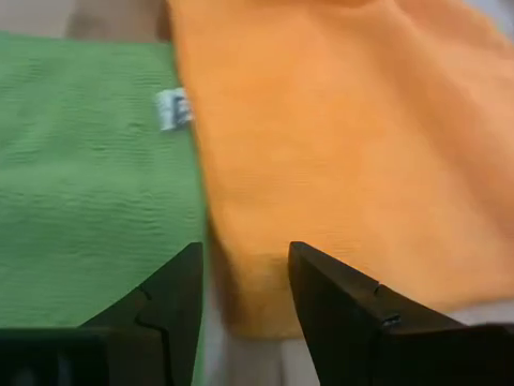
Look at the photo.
[request] Horizontally speaking, is the small white tag right of the tool tip? Format: JSON
[reply] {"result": false}
[request] Break down the path from the hand to the bright orange microfiber towel at x=375, y=106 into its three gripper-frame parts. Give it in centimetres. Format: JSON Positive means left and up and forward.
[reply] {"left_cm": -7.5, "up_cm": 3.5, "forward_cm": 9.2}
[request] What about the green towel at x=36, y=207, within 10 cm of the jaw tips? Format: JSON
[reply] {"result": true}
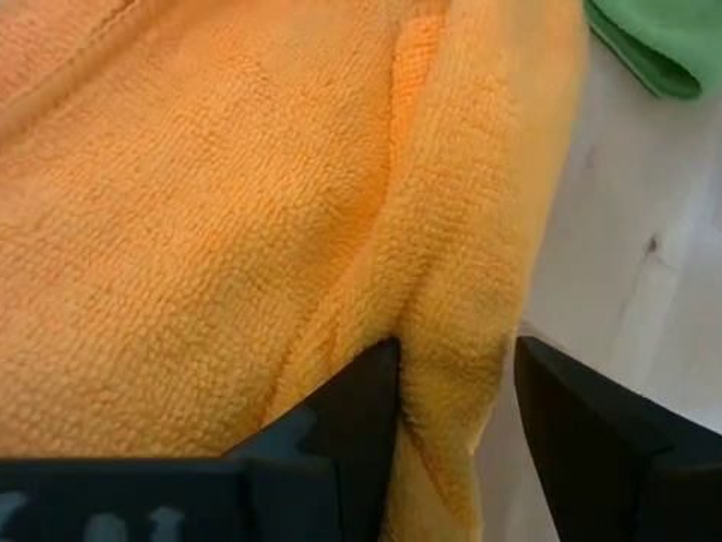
[request] Horizontally speaking, is the bright orange microfiber towel at x=239, y=179 right of the tool tip? Format: JSON
[reply] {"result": false}
[request] Break down the path from the hand to the green towel at x=683, y=42 into its three gripper-frame parts. Give it in centimetres. Format: JSON Use signs: + is left and up and forward.
[reply] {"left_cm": -7.8, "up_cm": 7.2, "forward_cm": 7.3}
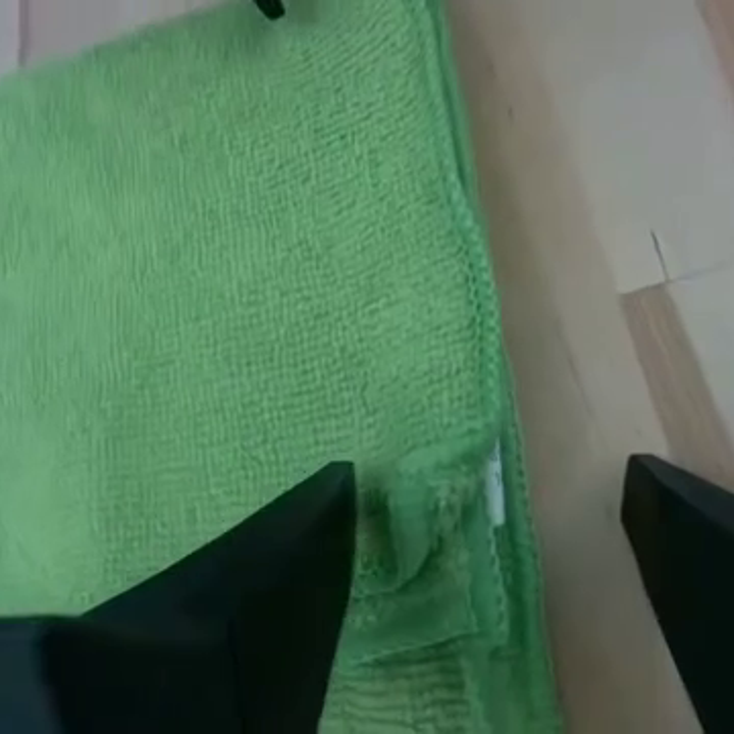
[request] Horizontally speaking, is the green towel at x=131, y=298 right of the tool tip? Format: JSON
[reply] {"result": false}
